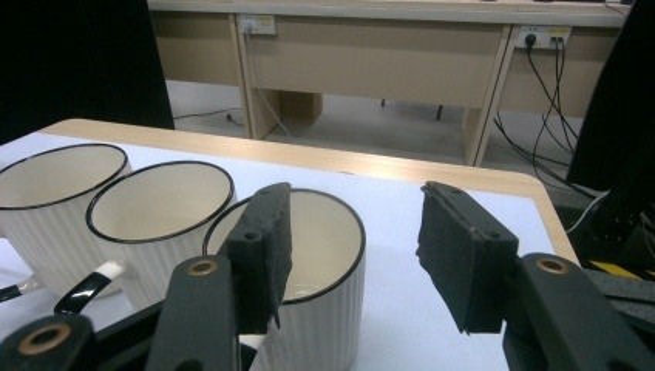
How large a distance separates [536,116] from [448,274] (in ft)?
8.504

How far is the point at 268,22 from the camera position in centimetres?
154.1

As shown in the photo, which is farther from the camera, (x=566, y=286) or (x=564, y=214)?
(x=564, y=214)

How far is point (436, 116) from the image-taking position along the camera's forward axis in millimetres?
2262

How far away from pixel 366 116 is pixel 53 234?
7.110 ft

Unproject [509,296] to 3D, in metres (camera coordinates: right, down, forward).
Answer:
(0.039, 0.023, 0.071)

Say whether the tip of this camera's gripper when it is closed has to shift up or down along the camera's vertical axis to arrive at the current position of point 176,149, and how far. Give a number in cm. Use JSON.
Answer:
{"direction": "up", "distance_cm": 6.7}

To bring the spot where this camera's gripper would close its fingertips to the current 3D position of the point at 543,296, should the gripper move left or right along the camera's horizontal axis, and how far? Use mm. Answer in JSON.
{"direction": "right", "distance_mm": 29}

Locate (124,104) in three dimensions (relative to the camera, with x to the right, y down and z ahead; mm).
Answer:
(-914, -374, 1501)

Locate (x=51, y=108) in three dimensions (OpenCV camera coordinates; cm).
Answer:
(-108.0, -30.7, 130.4)

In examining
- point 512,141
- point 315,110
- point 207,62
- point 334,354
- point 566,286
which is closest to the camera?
point 566,286

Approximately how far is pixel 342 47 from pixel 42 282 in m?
1.478

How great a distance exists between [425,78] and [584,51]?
589mm

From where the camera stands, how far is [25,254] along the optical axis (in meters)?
0.229

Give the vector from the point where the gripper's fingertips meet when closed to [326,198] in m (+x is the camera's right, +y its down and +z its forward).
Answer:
(-0.009, -0.001, 0.097)

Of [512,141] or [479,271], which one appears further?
[512,141]

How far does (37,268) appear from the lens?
23.7 centimetres

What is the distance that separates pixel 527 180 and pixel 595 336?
44.5 centimetres

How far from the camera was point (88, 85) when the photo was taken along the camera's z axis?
1.409 metres

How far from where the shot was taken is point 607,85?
1089 millimetres

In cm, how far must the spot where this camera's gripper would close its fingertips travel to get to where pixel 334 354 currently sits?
11.0

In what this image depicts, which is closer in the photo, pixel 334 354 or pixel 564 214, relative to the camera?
pixel 334 354

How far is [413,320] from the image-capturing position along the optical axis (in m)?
0.245

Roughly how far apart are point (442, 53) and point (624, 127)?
0.699 meters

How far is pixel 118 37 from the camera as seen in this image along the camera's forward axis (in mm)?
1327

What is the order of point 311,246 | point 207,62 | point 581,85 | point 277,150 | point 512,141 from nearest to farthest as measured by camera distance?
1. point 311,246
2. point 277,150
3. point 581,85
4. point 207,62
5. point 512,141

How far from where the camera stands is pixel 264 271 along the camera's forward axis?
0.244ft
